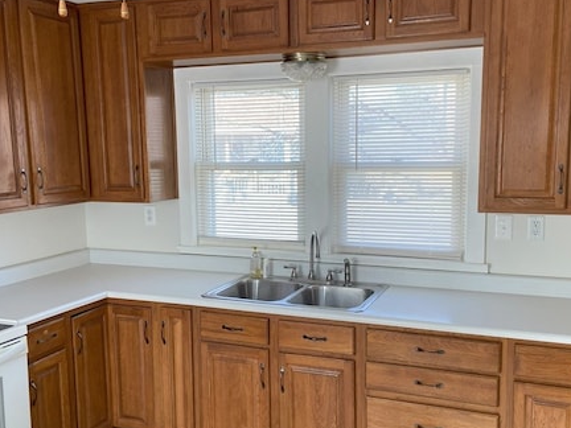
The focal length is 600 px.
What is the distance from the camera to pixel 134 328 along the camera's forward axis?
9.91ft

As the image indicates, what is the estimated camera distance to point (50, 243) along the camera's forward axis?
11.5 feet

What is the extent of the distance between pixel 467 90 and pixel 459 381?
1337 millimetres

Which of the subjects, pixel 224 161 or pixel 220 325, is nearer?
pixel 220 325

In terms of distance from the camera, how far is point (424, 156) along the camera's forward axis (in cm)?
297

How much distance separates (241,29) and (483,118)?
119 centimetres

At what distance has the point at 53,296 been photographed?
2913mm

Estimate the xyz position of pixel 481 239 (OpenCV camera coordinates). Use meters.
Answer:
(0.94, 0.12, 2.88)

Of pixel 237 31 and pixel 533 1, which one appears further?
pixel 237 31

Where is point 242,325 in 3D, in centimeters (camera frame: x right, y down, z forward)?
(-20, 52, 279)

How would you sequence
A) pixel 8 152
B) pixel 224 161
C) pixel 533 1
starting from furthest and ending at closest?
pixel 224 161
pixel 8 152
pixel 533 1

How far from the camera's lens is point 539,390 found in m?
2.31

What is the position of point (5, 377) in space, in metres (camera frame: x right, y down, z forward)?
(-1.13, 0.66, 2.41)

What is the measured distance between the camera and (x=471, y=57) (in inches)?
111

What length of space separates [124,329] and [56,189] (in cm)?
81

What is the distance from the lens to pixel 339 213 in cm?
318

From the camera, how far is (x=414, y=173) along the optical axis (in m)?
3.01

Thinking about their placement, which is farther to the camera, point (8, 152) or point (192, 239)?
point (192, 239)

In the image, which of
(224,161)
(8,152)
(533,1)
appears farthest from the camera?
(224,161)

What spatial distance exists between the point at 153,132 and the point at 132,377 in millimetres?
1292

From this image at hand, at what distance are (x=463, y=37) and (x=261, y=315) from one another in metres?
1.48

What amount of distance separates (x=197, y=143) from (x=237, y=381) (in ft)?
4.52

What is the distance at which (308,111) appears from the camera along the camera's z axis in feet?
10.3
